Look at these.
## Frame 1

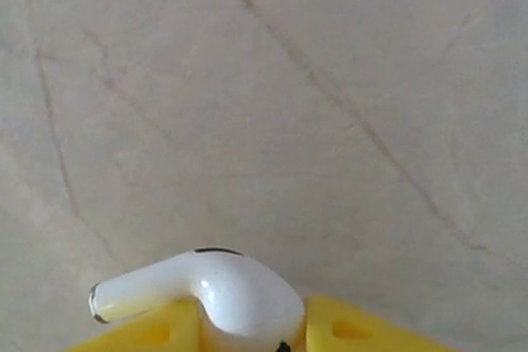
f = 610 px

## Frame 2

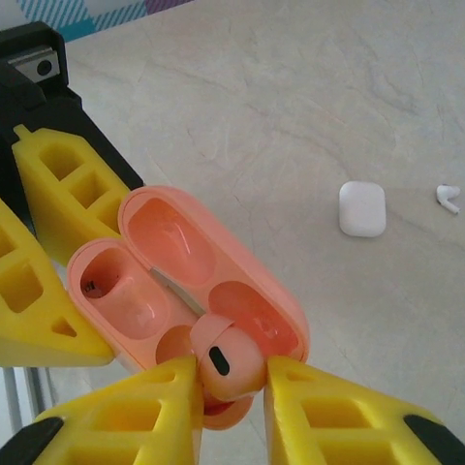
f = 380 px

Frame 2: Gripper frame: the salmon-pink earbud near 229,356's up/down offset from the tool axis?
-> 1.1 cm up
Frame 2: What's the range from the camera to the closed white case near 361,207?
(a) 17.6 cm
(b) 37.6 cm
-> b
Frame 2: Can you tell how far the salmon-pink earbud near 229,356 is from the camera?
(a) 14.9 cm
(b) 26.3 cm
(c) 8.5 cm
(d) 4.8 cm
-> c
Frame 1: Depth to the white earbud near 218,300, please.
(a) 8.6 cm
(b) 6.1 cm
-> a
